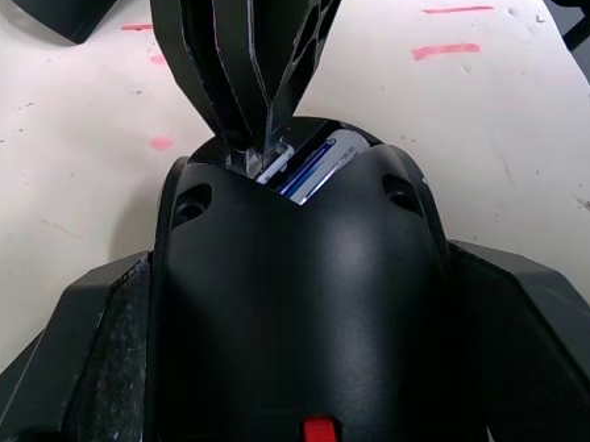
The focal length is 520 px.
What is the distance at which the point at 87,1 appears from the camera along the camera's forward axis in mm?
164

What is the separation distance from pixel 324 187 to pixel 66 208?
0.069 metres

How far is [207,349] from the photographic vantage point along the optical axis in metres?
0.081

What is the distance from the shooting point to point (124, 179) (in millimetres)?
136

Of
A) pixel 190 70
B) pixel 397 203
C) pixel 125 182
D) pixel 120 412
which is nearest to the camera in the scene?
pixel 120 412

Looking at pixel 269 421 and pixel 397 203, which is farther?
pixel 397 203

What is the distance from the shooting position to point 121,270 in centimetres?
8.0

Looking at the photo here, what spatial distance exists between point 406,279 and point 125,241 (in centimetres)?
6.8

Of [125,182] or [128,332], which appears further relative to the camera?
[125,182]

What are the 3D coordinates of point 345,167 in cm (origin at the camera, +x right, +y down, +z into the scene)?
(1.1, -1.1, 11.1)

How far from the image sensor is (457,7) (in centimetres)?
17.8

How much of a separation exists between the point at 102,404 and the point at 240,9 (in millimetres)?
57

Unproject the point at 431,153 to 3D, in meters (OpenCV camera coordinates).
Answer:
(0.037, -0.019, 0.144)

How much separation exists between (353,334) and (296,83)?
4.8 centimetres

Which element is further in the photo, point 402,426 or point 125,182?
point 125,182

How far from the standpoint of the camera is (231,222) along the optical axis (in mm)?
101

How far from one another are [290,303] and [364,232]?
0.067 feet

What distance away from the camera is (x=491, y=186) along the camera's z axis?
0.454 feet

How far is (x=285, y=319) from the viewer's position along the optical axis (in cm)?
9.1

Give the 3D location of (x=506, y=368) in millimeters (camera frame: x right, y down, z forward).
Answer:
(29, 20, 73)

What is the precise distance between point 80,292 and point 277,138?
58 millimetres

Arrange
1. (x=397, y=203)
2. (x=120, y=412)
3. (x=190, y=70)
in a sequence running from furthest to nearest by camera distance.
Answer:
(x=397, y=203) → (x=190, y=70) → (x=120, y=412)

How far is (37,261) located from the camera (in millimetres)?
122
